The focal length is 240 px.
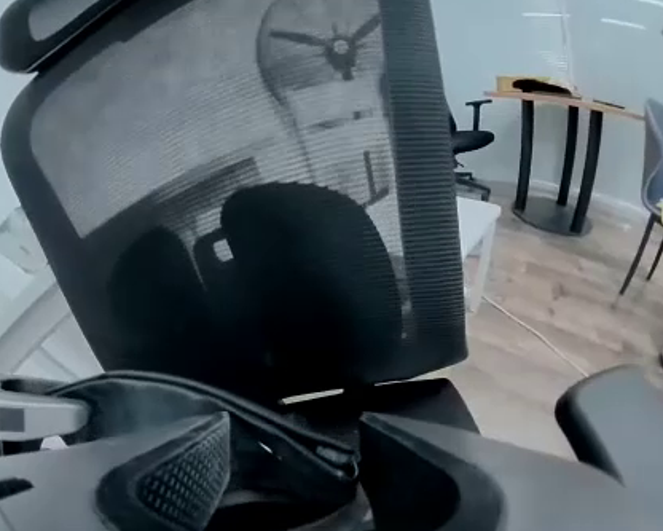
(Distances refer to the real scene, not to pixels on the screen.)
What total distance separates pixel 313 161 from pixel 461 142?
67.63 inches

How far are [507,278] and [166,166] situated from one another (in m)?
1.362

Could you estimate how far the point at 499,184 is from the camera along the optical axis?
1973 millimetres

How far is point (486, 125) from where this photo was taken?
1840 millimetres

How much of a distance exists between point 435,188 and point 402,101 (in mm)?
77

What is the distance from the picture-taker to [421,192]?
20.6cm

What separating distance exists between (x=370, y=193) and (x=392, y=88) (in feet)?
0.297

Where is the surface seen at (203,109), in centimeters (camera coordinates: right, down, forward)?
(-11.6, -15.6, 19.7)

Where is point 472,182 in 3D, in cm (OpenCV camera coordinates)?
(113.0, -67.6, 184.0)

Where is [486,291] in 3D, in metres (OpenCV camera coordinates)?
(0.724, 0.099, 1.054)

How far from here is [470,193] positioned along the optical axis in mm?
1837

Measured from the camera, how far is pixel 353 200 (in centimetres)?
21.8

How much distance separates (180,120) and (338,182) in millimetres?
165

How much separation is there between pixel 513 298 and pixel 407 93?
114.7cm

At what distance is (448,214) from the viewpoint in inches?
8.38

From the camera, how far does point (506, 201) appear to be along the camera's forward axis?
1.700 m

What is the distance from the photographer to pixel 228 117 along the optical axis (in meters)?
0.197

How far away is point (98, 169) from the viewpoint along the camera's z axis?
19.6cm
